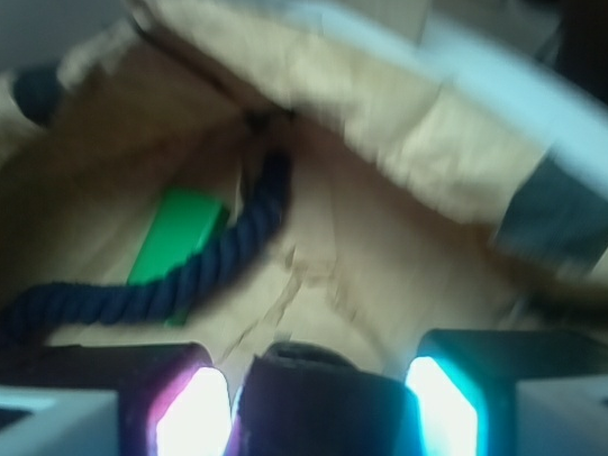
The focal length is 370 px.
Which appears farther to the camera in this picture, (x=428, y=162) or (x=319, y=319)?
(x=319, y=319)

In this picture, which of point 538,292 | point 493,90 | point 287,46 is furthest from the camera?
point 493,90

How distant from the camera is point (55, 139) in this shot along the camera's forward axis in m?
0.13

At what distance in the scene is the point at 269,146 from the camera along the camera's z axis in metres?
0.19

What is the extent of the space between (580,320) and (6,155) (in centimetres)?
20.4

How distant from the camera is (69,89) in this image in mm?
117

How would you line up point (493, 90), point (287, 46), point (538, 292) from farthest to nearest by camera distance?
point (493, 90)
point (538, 292)
point (287, 46)

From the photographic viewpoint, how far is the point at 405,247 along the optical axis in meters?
0.18

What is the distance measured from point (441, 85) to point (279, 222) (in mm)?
101

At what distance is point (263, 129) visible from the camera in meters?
0.19

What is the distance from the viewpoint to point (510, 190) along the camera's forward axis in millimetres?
78

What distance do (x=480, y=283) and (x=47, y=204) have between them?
0.20m

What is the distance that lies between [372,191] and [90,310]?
14.1cm

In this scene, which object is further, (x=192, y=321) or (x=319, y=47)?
(x=192, y=321)

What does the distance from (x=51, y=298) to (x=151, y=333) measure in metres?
0.05

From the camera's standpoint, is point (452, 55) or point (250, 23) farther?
point (452, 55)

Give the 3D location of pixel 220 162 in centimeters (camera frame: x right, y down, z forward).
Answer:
(-4.3, -3.4, 19.0)

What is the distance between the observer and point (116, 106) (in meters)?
0.13

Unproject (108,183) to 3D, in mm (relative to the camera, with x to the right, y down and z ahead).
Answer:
(-93, -21, 172)

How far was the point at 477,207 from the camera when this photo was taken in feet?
0.27

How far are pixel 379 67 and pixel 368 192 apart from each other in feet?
0.35

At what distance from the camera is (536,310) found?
142 mm

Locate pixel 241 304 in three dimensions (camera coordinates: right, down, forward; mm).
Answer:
(-30, 37, 177)
